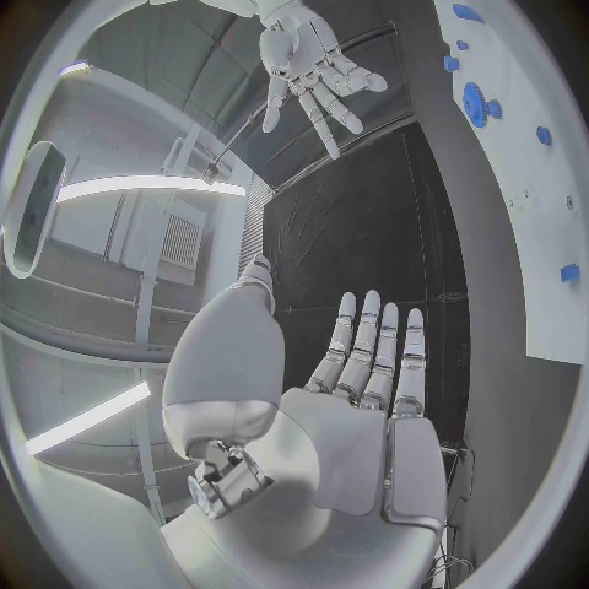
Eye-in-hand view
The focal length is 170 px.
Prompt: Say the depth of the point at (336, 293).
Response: Approx. 92 centimeters

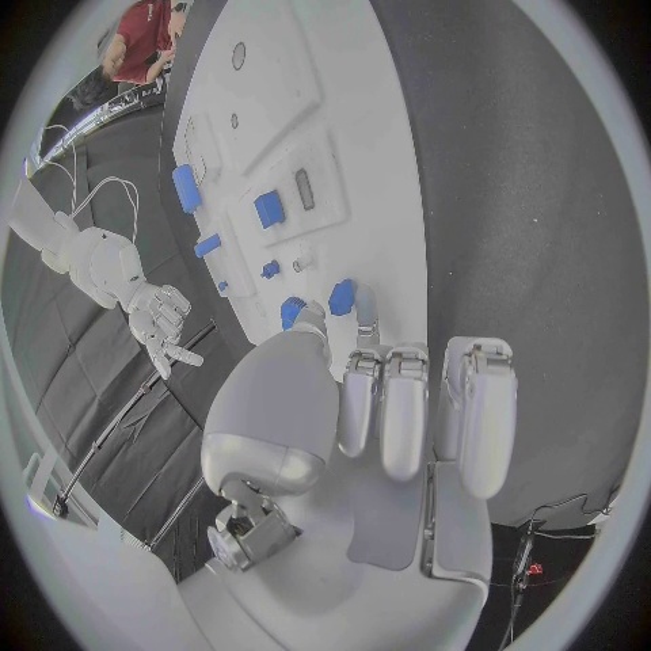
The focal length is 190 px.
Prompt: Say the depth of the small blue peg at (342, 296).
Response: Approx. 13 centimeters

